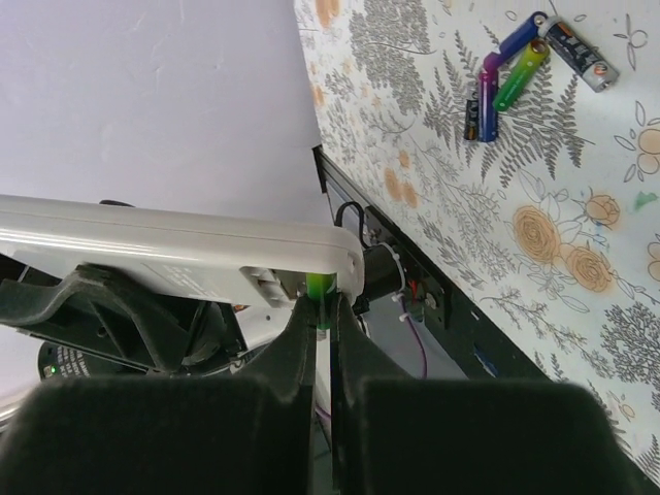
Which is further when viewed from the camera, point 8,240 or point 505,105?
point 505,105

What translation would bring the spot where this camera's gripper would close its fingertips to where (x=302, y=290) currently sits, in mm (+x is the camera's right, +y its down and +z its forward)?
(-9, -5, 4)

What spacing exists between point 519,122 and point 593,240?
0.08m

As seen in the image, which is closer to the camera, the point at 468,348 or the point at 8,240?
the point at 8,240

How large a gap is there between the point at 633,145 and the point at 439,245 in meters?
0.23

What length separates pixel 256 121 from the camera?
658mm

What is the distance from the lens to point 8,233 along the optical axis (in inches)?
4.96

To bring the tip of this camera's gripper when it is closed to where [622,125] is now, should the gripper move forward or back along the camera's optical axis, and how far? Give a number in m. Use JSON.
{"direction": "forward", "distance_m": 0.029}

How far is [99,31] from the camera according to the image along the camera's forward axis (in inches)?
20.65

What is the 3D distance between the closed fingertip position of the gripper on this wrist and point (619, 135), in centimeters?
15.3

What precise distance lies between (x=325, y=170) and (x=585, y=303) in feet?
1.79

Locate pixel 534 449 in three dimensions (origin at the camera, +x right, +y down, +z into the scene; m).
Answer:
(0.016, 0.015, 0.031)

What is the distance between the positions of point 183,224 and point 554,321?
25.2 centimetres

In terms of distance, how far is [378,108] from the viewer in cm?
41.6

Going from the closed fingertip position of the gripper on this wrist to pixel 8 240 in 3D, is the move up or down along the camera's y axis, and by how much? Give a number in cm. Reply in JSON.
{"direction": "up", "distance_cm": 2.3}

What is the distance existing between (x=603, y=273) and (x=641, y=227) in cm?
3.9

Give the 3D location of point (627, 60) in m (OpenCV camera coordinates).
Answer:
(0.123, -0.080, 0.166)

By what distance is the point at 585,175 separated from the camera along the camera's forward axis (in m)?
0.21

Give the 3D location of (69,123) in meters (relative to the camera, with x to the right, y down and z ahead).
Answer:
(-0.369, -0.182, 0.567)

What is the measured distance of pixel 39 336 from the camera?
204 mm

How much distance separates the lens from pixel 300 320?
114mm

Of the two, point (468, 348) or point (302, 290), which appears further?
point (468, 348)

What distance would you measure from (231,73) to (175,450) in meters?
0.66

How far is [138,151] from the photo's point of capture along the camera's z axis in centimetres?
61.9

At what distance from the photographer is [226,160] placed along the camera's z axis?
675mm

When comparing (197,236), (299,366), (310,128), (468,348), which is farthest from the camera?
(310,128)

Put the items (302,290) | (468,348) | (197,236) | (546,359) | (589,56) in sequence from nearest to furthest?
(197,236) → (302,290) → (589,56) → (546,359) → (468,348)
